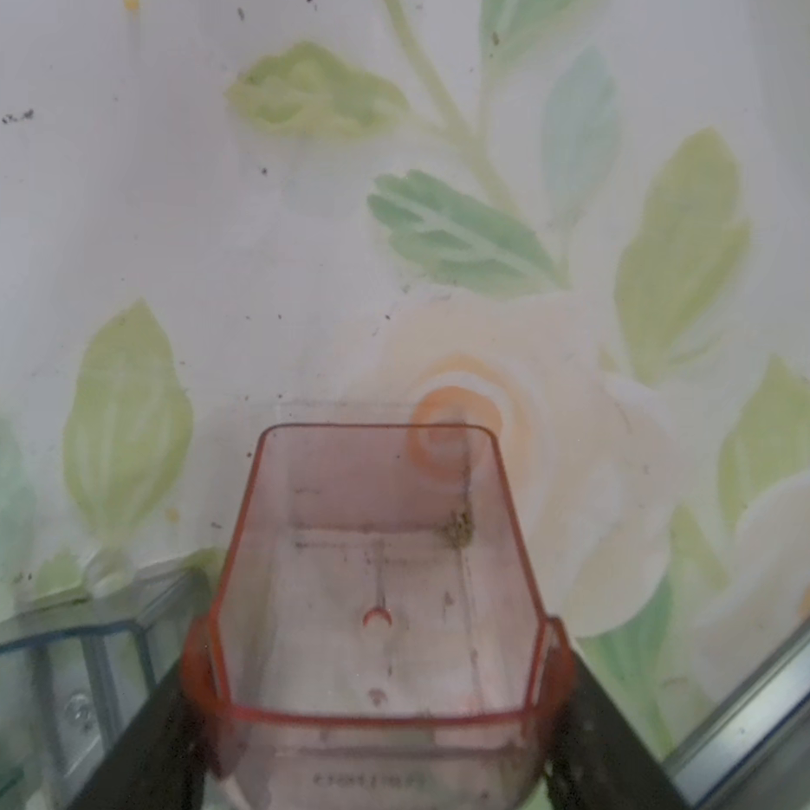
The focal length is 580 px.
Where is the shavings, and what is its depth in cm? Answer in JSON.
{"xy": [457, 527], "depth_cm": 14.0}
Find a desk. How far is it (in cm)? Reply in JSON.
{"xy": [8, 234], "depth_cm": 14.6}
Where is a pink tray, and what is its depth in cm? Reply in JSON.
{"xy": [366, 596], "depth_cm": 13.9}
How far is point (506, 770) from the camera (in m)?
0.07
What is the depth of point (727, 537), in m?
0.14
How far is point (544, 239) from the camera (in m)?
0.14
